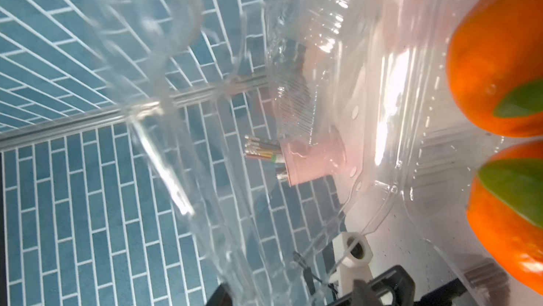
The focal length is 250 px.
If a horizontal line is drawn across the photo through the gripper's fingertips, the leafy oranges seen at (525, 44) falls above it.
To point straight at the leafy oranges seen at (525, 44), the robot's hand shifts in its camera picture up.
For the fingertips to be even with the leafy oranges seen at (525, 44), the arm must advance 2 cm.
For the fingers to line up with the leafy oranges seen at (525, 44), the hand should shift 7 cm right.
